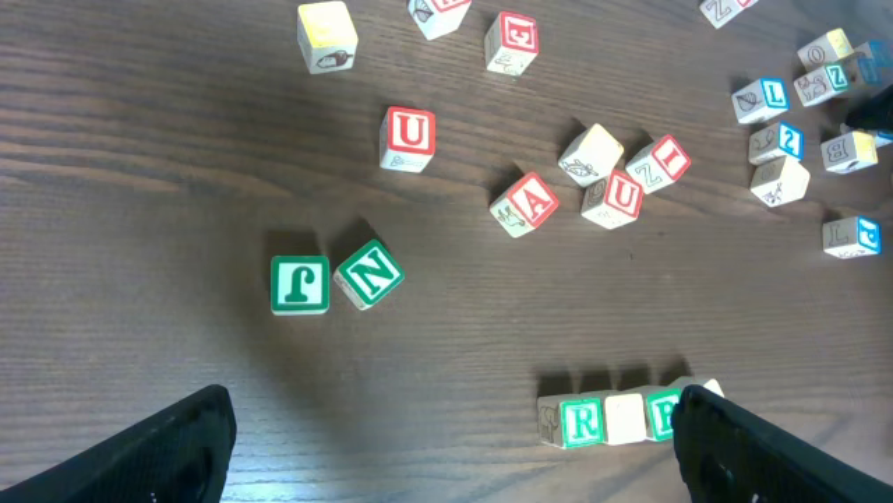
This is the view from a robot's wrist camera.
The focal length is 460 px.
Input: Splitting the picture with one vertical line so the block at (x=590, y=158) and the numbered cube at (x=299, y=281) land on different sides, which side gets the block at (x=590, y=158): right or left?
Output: right
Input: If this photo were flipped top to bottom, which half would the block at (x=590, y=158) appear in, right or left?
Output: right
